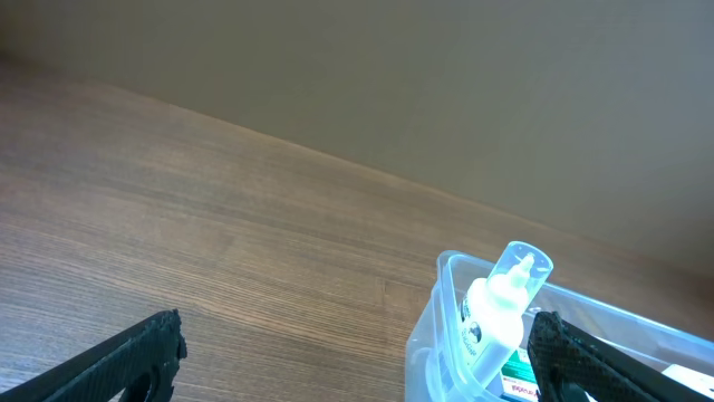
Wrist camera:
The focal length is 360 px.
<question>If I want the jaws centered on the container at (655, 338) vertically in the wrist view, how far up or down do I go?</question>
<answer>down: 6.5in</answer>
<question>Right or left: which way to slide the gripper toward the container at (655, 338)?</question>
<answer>right</answer>
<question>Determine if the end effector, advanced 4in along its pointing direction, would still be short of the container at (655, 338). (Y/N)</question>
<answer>Y</answer>
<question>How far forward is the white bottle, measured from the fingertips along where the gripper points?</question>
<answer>4.2in</answer>
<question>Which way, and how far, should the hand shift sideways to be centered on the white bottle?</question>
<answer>right: 3.5in</answer>
